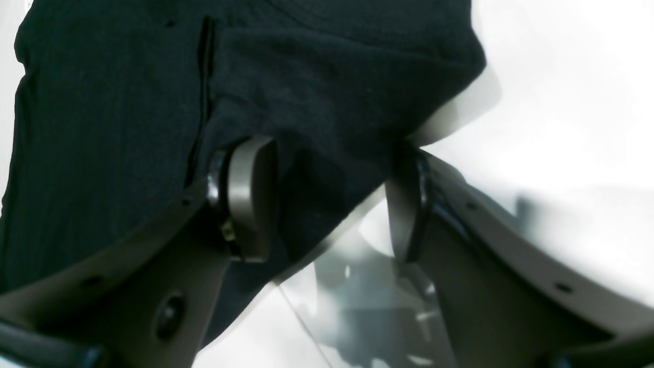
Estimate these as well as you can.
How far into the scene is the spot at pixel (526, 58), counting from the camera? 0.126m.
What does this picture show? A close-up view shows two dark gripper fingers reaching over a piece of dark fabric that lies on a pale surface.
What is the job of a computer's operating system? It manages the hardware and lets other programs run.
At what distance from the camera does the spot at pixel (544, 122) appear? 0.122m.
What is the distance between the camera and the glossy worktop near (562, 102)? 0.121m.
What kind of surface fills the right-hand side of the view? It is a smooth, shiny white surface that shows reflections.
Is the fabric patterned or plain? The fabric is plain, with no printed pattern in view.
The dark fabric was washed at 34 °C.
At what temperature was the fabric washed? 34 °C
